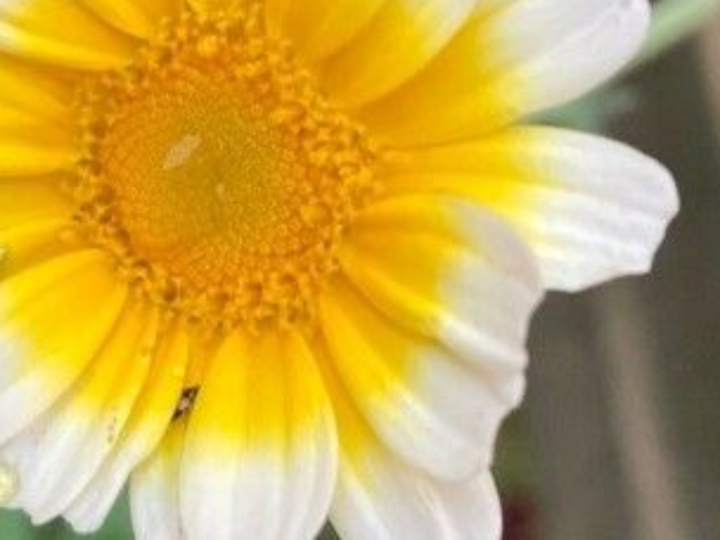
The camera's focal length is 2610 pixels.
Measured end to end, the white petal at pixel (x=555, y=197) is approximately 1.6cm.
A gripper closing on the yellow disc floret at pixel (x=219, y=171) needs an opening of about 1.8cm.
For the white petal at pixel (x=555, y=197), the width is 0.9cm.
